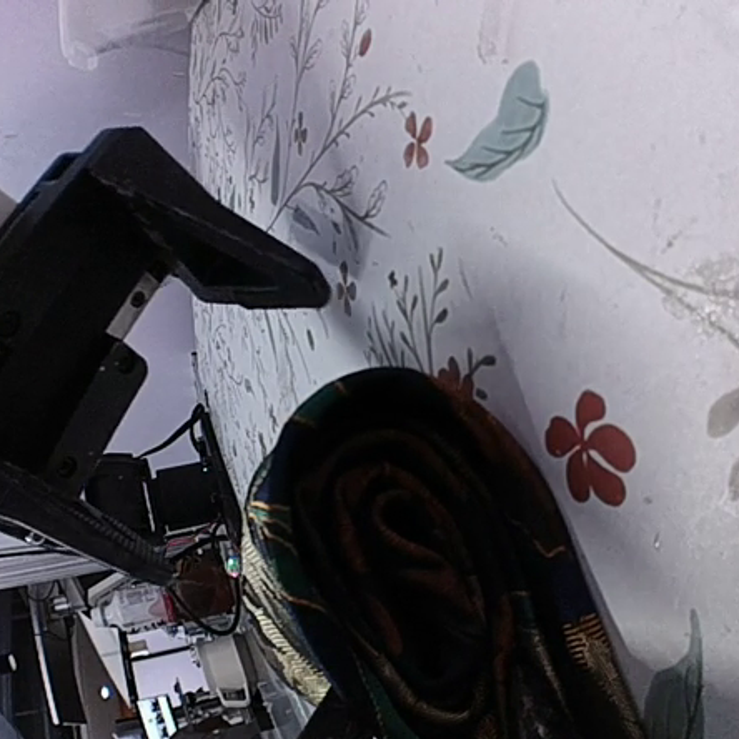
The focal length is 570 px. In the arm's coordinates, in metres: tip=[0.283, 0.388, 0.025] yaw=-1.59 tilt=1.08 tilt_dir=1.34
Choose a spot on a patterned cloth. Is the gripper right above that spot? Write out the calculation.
Patterned cloth: pixel (426, 586)
Spot straight below the gripper: (513, 655)
Offset right in the image ≈ -0.002 m
Offset up in the image ≈ 0.022 m
Image right, in the arm's axes = (cos(yaw), sin(yaw)) = (cos(-1.59), sin(-1.59)) = (-0.019, -1.000)
Image up, in the arm's axes = (-sin(yaw), cos(yaw)) = (1.000, -0.019)
Move = offset right × image right + offset up × image up = -0.002 × (-0.019, -1.000) + 0.022 × (1.000, -0.019) = (0.022, 0.002) m
Target = tip + move = (0.283, 0.388) + (0.022, 0.002) = (0.305, 0.390) m
Distance to move = √(0.022² + 0.002²) = 0.022 m
Lined up (within 0.02 m)? 0.022 ≥ 0.02, so no
